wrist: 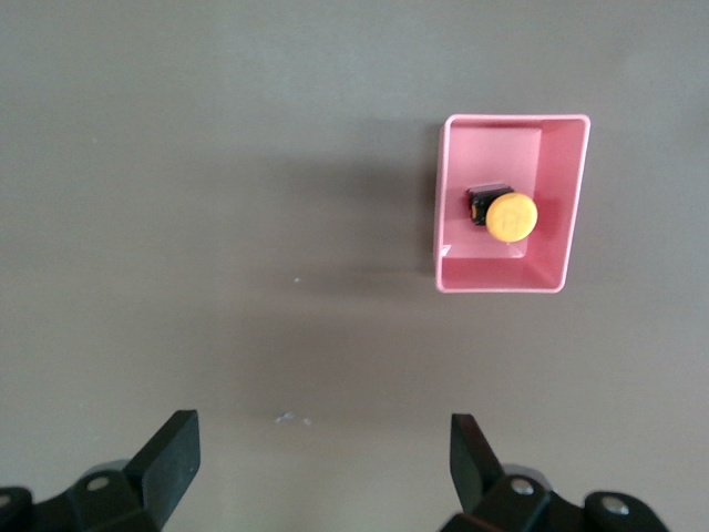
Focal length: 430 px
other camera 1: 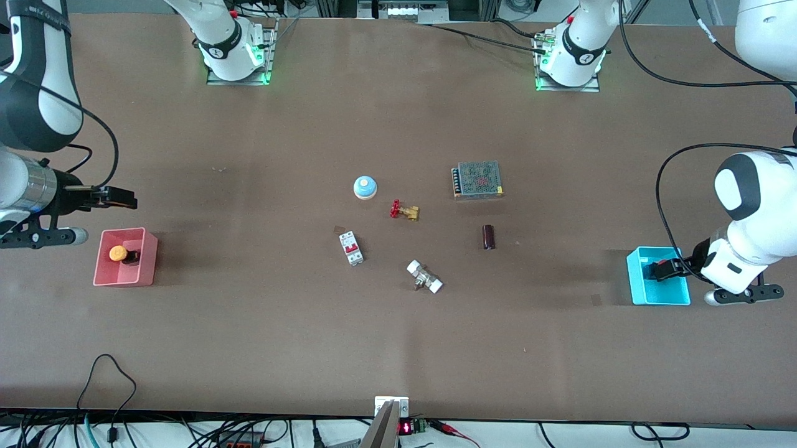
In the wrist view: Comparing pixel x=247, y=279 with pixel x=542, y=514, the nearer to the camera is pixel x=542, y=514.
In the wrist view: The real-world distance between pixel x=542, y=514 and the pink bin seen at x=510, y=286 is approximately 29.1 cm.
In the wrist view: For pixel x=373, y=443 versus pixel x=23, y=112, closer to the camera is pixel x=23, y=112.
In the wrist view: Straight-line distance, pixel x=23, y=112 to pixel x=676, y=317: 67.1 cm.
